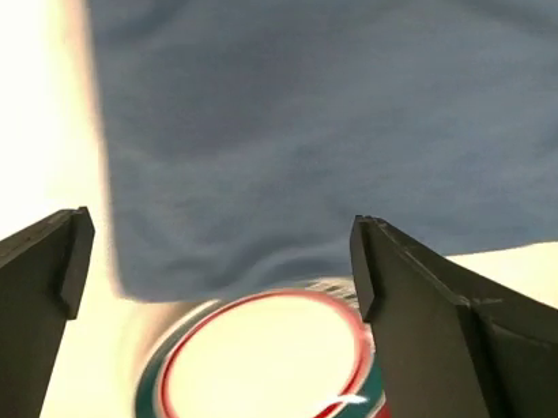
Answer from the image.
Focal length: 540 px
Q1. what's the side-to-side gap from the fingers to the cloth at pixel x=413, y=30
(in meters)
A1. right 0.101 meters

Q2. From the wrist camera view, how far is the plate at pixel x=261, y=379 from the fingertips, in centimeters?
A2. 29.7 centimeters

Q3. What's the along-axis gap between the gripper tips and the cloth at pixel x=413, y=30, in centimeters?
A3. 16.5 centimeters

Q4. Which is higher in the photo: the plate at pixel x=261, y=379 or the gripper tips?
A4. the gripper tips

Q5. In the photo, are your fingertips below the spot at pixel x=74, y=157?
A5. yes

